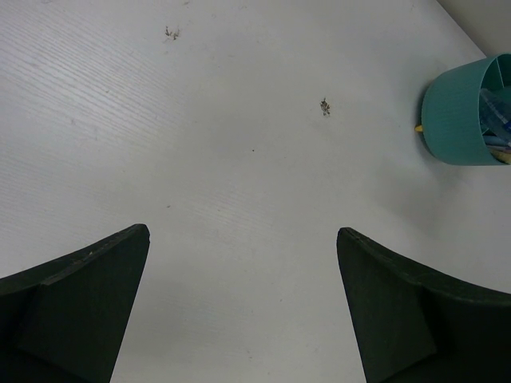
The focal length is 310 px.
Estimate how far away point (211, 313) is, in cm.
33.5
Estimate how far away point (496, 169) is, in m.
0.576
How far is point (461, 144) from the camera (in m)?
0.417
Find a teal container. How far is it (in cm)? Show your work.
Location: (451, 127)
Endpoints: (466, 65), (466, 164)
Size in the image = 164 - 65 = 99 px
Physical size ~ 13.5 cm
Depth = focal length * physical size / size in the image = 310 * 13.5 / 99 = 42.3 cm
